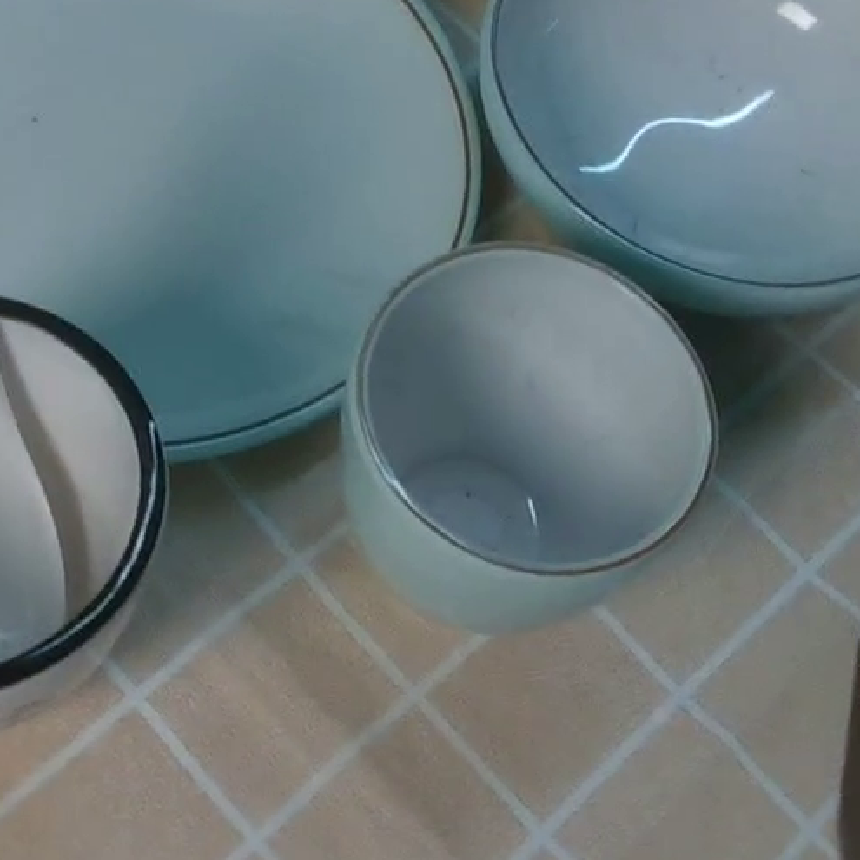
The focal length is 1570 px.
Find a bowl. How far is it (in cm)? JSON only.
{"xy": [529, 423], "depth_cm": 36.4}
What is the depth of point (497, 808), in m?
0.341
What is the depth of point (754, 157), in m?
0.432
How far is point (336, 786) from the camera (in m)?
0.338
